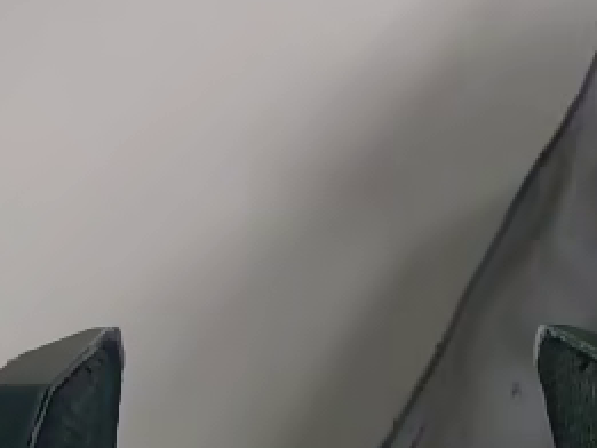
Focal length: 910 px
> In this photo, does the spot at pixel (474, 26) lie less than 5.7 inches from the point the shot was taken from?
nope
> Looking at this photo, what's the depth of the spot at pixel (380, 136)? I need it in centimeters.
The depth is 25.2 centimeters.
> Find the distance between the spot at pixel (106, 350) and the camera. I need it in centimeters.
Close to 9.7 centimeters.
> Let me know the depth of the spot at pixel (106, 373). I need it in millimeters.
About 96 millimeters from the camera.
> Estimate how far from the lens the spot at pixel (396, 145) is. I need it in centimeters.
It's 24.9 centimeters away.
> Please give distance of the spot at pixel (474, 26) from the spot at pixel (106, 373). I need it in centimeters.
About 21.7 centimeters.
